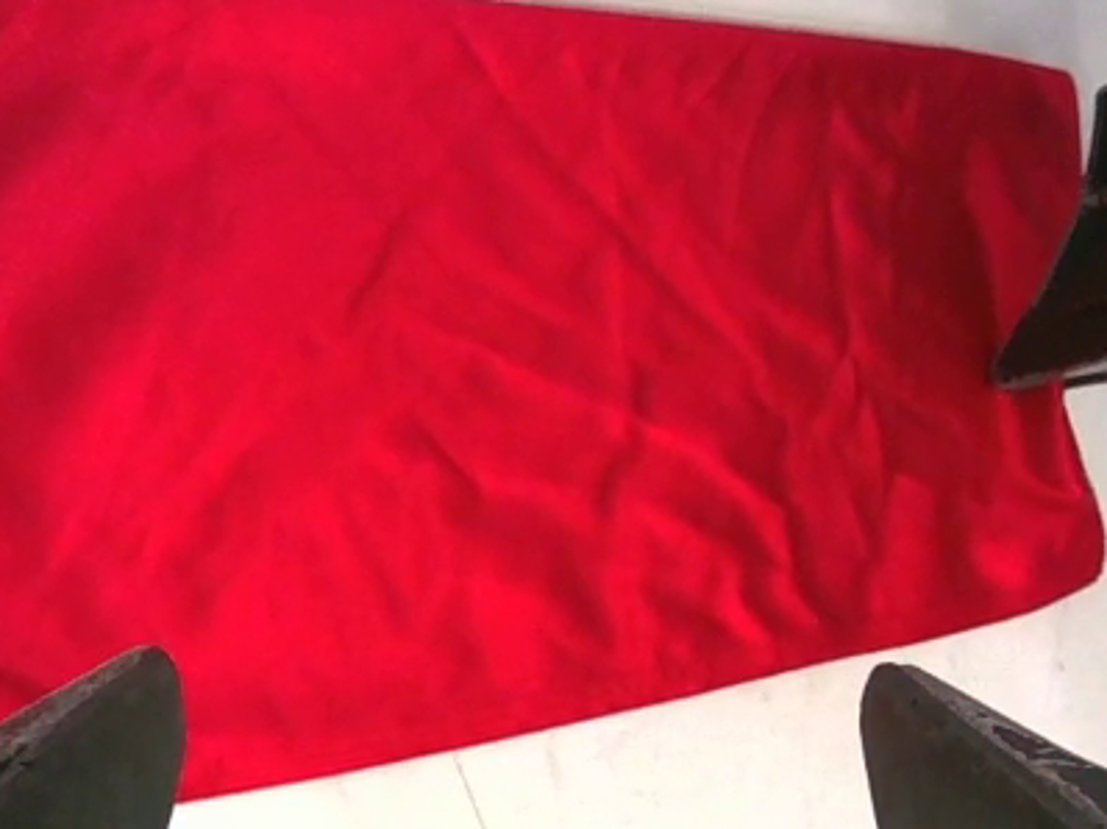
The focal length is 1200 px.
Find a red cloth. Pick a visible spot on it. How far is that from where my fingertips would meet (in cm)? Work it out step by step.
Where the fingertips would meet: at (513, 688), depth ≈ 14.9 cm
Red cloth: at (410, 329), depth ≈ 37.3 cm
Ahead = object depth − fingertip depth = 37.3 − 14.9 = 22.4 cm
Right of the fingertips ≈ -3.5 cm
Down from the fingertips ≈ -8.5 cm
Total distance = √(ahead² + right² + down²) = √(22.4² + (-3.5)² + (-8.5)²) = 24.2 cm
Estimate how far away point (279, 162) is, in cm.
35.5
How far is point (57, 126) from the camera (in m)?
0.33
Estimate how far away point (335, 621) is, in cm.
35.9
